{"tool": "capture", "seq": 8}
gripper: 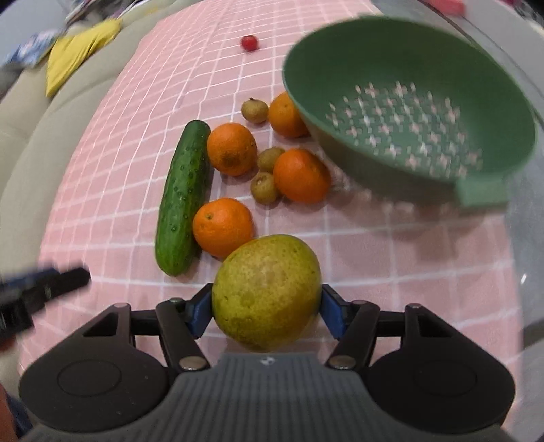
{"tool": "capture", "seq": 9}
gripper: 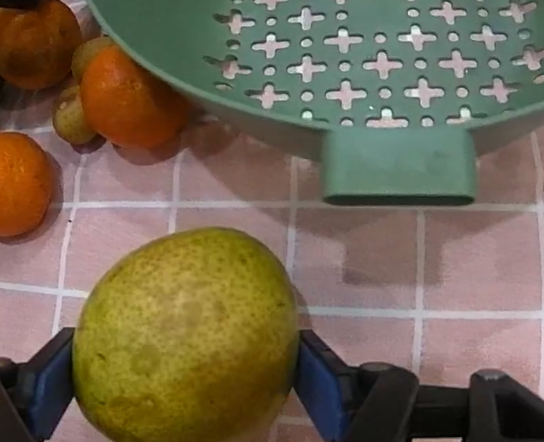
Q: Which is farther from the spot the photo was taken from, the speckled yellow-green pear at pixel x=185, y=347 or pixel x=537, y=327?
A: pixel x=537, y=327
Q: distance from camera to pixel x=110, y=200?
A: ~213 mm
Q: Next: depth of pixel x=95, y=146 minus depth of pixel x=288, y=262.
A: ~31 mm
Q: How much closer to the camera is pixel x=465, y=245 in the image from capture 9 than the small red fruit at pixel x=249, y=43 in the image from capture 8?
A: 135 mm
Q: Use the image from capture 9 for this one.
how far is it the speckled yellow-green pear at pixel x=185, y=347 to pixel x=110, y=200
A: ~123 mm
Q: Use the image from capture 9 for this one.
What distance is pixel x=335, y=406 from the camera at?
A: ~102 mm
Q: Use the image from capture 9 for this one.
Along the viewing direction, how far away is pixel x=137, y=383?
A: ~105 mm
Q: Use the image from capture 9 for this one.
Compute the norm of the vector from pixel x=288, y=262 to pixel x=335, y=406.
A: ~93 mm
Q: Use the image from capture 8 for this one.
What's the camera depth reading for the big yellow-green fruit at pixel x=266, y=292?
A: ~106 mm
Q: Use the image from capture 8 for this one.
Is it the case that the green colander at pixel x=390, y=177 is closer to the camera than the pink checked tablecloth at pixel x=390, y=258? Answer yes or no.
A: yes
